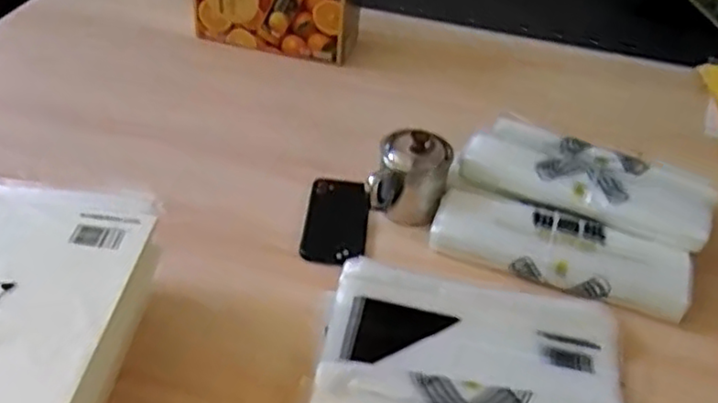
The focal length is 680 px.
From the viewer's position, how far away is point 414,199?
0.840 m

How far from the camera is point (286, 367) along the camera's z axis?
2.360 ft

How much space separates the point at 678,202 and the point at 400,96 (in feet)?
1.560

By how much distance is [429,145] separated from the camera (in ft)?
2.724

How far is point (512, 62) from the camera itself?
1168 millimetres

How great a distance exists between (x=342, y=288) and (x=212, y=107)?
14.41 inches

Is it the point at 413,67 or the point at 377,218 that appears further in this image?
the point at 413,67

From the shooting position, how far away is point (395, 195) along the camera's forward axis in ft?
2.795

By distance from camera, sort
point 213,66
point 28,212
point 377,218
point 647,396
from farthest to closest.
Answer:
point 213,66 > point 377,218 > point 647,396 > point 28,212

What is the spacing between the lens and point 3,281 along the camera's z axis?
1.819 ft

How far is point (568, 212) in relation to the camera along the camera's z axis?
812 millimetres

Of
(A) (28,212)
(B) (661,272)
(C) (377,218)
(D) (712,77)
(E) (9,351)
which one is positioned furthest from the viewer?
(D) (712,77)

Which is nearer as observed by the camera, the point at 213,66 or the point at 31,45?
the point at 31,45

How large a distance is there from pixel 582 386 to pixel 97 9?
78.8 centimetres

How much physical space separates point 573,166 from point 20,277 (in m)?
0.608

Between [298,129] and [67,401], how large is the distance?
566mm

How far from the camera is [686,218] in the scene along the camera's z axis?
0.770m

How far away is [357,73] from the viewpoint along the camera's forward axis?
1.128 metres

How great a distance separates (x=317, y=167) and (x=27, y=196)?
15.04 inches

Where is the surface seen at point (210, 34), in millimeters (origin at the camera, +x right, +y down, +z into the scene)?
(-239, -268, 1094)

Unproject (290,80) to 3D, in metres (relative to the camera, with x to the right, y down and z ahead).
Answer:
(-0.107, -0.191, 1.074)

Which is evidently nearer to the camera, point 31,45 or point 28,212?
point 28,212

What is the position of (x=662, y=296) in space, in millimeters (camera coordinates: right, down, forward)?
(336, 105, 754)
